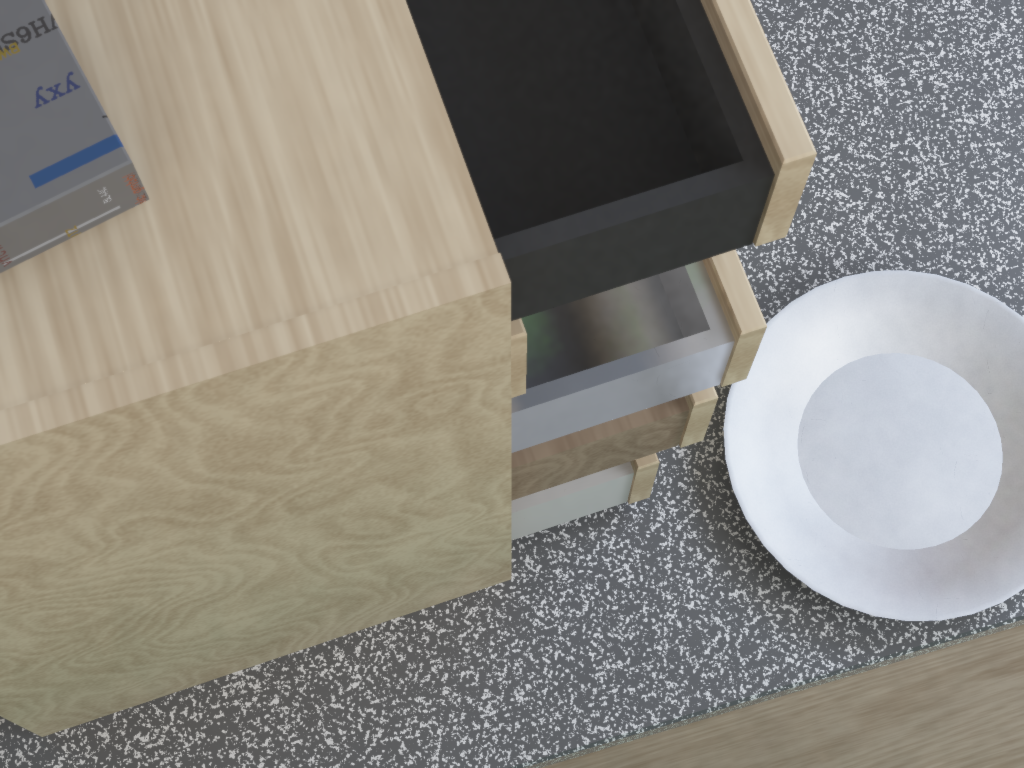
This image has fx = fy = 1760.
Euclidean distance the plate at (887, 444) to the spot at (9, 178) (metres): 0.58
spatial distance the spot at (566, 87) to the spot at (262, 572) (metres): 0.25
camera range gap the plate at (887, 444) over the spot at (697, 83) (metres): 0.36
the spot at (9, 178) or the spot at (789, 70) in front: spot at (9, 178)
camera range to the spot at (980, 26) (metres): 1.05
